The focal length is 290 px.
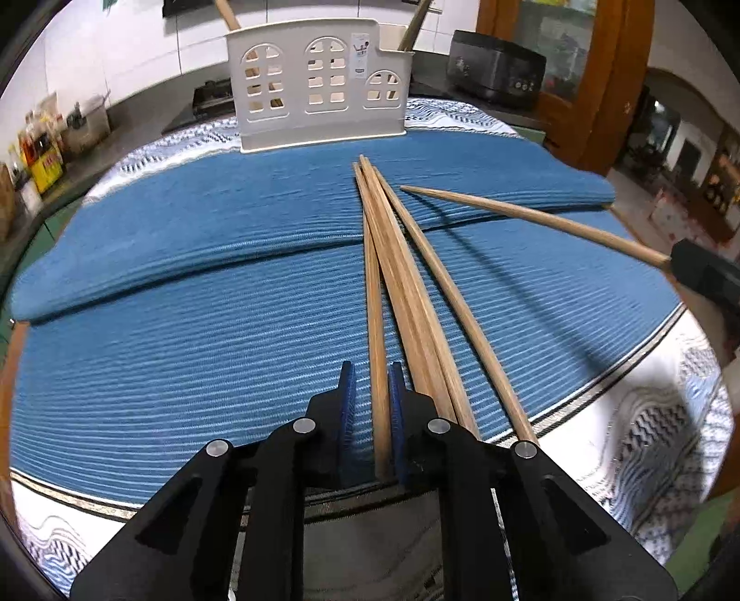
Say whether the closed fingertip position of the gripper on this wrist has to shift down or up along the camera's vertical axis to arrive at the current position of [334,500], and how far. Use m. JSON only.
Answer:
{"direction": "down", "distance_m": 0.047}

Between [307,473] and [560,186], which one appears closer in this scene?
[307,473]

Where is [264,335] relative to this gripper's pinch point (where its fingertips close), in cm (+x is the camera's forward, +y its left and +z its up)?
(0.8, 5.5, 1.6)

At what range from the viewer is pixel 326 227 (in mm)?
180

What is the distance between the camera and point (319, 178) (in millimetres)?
223

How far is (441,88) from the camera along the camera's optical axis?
2.315 feet

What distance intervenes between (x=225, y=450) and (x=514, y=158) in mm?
378

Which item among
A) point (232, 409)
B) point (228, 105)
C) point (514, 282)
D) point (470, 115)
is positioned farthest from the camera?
point (228, 105)

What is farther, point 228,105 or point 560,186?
point 228,105

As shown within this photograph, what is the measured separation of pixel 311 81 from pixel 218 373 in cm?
26.7

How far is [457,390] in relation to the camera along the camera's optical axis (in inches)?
4.71

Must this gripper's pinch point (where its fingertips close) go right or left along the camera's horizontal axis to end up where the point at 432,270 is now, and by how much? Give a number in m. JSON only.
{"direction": "right", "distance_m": 0.035}

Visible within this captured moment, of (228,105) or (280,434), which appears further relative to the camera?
(228,105)

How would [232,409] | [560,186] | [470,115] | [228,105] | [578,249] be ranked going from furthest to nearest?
[228,105], [470,115], [560,186], [578,249], [232,409]

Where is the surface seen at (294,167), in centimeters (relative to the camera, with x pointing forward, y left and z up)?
(23.6, 7.2, 12.1)

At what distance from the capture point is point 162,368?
0.394 feet

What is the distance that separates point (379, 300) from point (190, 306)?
11.3 centimetres

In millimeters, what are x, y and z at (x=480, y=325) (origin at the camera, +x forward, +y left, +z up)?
(149, -59, -15)

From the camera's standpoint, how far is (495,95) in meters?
0.64

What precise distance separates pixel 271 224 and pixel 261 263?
0.03 meters

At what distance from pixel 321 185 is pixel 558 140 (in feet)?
3.06

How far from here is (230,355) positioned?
0.427 feet

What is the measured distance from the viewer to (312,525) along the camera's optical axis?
3.37 inches

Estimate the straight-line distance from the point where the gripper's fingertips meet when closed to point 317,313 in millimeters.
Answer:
43

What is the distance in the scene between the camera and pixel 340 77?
22.0cm

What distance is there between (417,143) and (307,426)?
0.30 meters

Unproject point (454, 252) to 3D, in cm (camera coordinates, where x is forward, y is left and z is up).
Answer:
(18.4, -5.4, 3.1)
